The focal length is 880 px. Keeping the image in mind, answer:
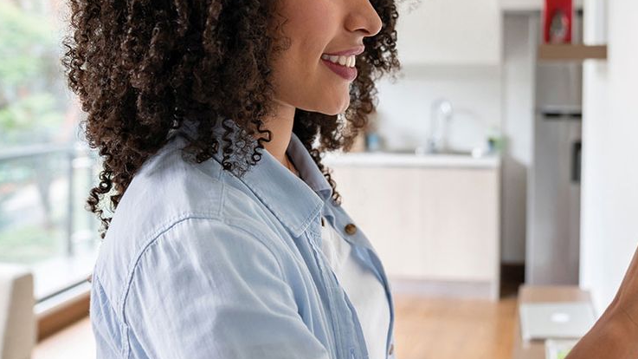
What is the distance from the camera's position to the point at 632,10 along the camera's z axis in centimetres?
187

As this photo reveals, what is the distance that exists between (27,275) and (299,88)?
234 centimetres

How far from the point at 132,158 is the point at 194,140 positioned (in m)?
0.10

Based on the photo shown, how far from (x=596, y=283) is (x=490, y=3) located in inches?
123

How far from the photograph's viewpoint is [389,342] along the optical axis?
3.77 feet

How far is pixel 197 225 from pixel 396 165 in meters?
4.83

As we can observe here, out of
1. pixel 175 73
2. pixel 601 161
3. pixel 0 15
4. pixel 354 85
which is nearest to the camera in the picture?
pixel 175 73

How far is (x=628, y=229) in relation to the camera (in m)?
1.92

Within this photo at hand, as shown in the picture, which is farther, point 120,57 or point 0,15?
point 0,15

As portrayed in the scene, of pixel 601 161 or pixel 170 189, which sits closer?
pixel 170 189

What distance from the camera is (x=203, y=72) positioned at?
899mm

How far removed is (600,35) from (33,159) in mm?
3278

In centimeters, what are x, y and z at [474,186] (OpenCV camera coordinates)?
(97, 5, 544)

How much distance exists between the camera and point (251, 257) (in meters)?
0.78

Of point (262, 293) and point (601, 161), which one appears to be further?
point (601, 161)

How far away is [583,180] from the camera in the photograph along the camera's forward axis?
13.3ft

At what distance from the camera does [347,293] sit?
3.43 feet

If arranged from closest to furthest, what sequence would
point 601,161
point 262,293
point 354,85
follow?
point 262,293 → point 354,85 → point 601,161

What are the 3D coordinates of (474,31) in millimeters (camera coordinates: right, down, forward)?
(1021, -968, 5686)

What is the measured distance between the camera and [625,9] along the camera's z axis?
2.03m

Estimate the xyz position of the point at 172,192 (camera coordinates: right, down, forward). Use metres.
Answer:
(-0.14, 0.01, 0.84)

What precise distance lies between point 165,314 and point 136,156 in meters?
0.24

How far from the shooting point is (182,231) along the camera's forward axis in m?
0.79
